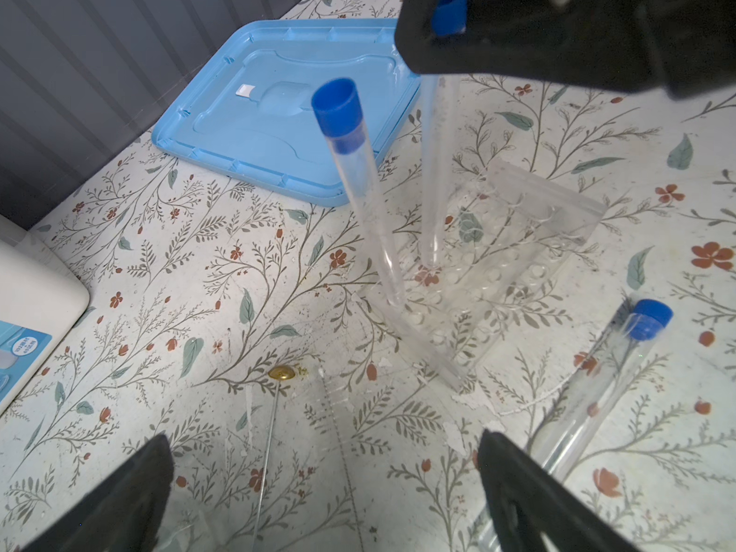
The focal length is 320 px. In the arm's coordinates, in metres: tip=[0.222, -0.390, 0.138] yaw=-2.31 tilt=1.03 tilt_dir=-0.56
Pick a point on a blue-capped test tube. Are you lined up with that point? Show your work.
Blue-capped test tube: at (336, 99)
Spot straight below the gripper: (380, 462)
Gap right in the picture ≈ 0.018 m, after correcting for the viewing angle (in raw pixels, the point is left of the landing spot)
Gap up in the picture ≈ 0.090 m
Picture right, in the arm's axes = (cos(yaw), sin(yaw)) = (cos(-2.31), sin(-2.31)) = (-0.674, -0.739)
Picture up, in the arm's axes = (-sin(yaw), cos(yaw)) = (0.739, -0.674)
Move = gap right × picture right + gap up × picture up = 0.018 × (-0.674, -0.739) + 0.090 × (0.739, -0.674) = (0.054, -0.074) m
New position = tip + move = (0.222, -0.390) + (0.054, -0.074) = (0.276, -0.464) m
Length of the move = √(0.054² + (-0.074)²) = 0.092 m
Lined up (within 0.02 m)? 0.092 ≥ 0.02, so no
